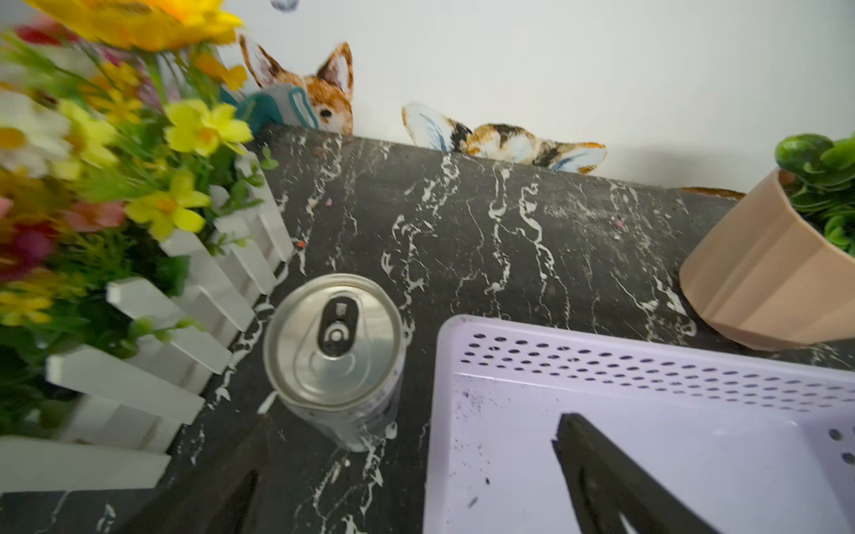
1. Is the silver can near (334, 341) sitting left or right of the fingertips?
Looks like left.
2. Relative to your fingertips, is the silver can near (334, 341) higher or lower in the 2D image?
In the 2D image, the silver can near (334, 341) appears higher than the fingertips.
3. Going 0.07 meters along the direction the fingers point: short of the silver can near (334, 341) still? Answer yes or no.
No
